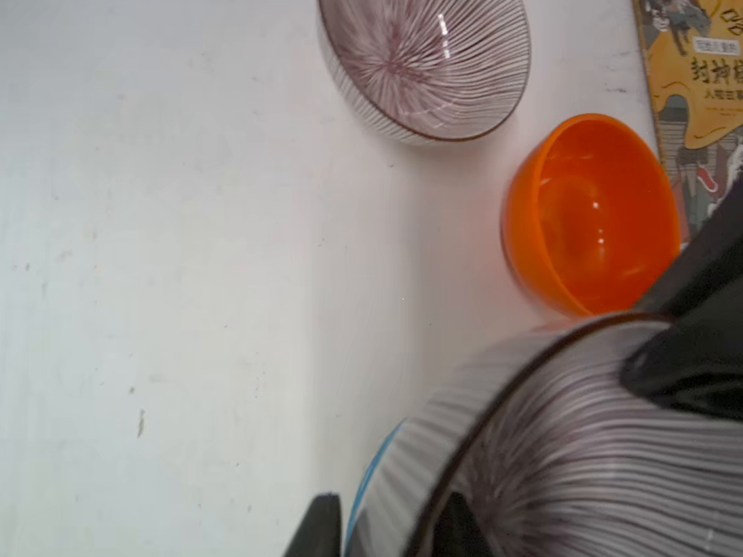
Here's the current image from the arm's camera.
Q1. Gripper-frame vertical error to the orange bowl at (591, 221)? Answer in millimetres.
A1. down by 24

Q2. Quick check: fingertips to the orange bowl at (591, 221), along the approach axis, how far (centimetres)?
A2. 21.1

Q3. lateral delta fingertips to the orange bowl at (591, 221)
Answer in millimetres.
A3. right by 132

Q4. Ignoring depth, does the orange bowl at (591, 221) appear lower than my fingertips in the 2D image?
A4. no

